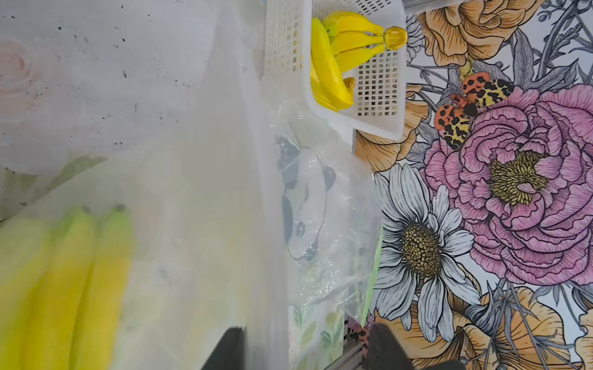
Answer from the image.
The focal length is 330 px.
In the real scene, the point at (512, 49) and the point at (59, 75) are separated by 720 millimeters, point to point.
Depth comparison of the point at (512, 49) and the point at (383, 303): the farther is the point at (383, 303).
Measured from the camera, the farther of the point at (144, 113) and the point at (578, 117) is the point at (578, 117).
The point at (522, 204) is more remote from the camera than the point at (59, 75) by 318 millimeters.
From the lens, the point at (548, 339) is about 566 millimeters away.
